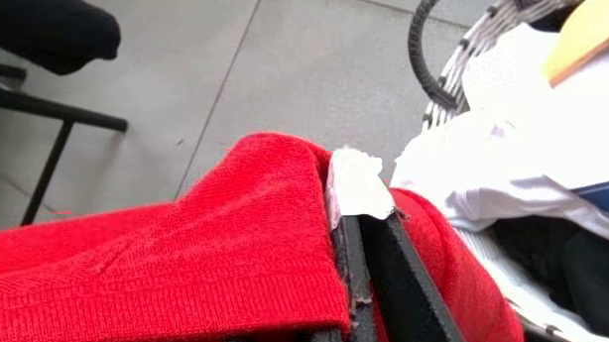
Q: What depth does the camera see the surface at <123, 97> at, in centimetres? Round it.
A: About 133 centimetres.
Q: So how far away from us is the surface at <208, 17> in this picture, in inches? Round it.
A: About 49 inches.
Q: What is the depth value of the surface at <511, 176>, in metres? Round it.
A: About 0.58 metres.
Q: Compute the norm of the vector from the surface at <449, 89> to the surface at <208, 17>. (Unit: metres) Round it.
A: About 0.72 metres.
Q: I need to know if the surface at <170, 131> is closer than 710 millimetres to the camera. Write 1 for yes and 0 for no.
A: 0
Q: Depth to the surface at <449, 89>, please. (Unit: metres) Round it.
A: About 0.64 metres.
